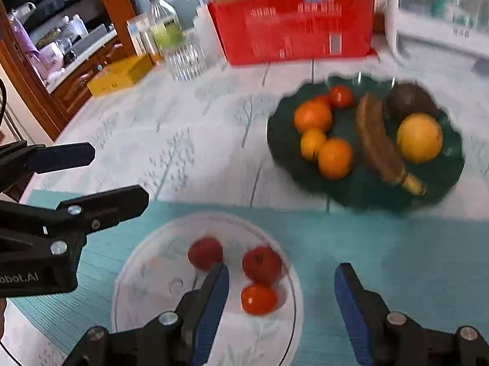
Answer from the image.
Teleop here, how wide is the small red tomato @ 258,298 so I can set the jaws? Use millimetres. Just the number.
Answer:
30
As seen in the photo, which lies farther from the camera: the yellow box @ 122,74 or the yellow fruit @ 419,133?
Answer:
yellow box
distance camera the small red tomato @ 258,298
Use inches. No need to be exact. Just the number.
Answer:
8
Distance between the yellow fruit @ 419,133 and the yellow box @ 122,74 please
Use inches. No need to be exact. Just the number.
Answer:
25
